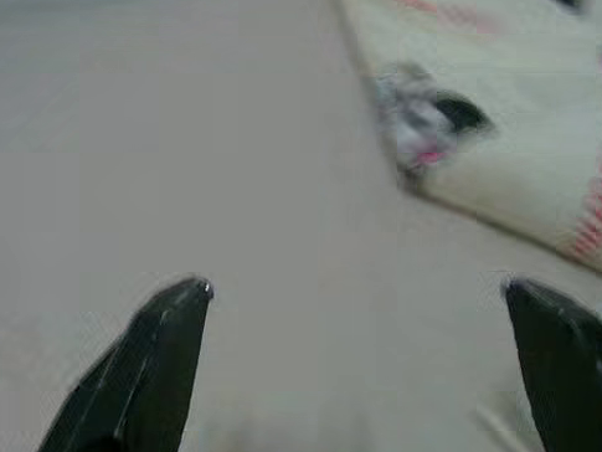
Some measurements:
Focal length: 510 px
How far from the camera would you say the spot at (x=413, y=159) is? 52.6 cm.
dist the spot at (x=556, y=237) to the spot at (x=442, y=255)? 10.6 cm.
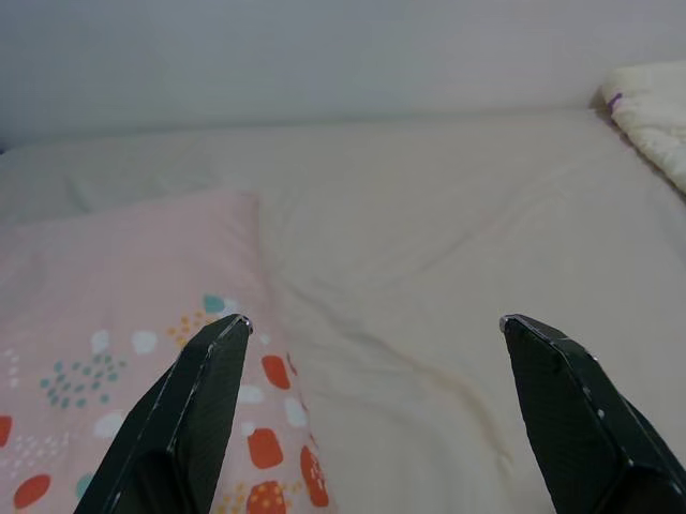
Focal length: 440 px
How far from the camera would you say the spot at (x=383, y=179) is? 76.5 cm.
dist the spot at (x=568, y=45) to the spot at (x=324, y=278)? 68.1 cm.
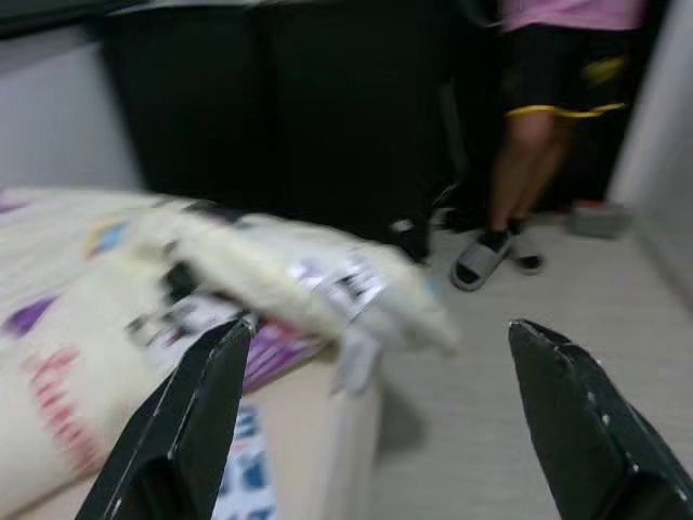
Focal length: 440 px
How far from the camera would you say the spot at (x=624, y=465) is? 6.7 cm.
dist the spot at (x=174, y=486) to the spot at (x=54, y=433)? 52.4 cm.
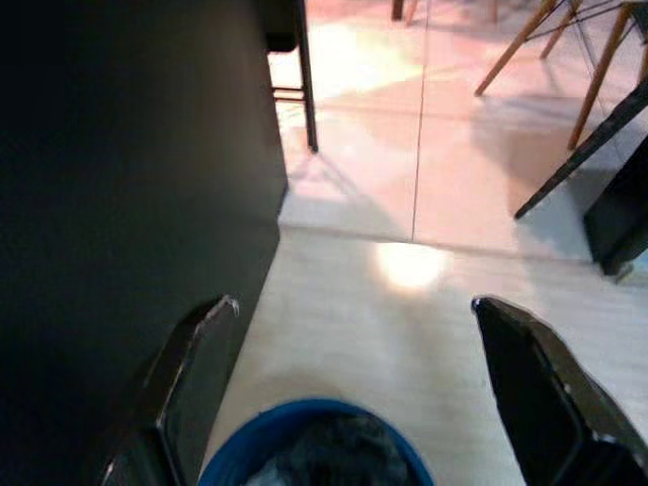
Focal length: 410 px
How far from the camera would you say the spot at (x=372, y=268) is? 99.1 cm.
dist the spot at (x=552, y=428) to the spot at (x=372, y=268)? 92.0 cm.
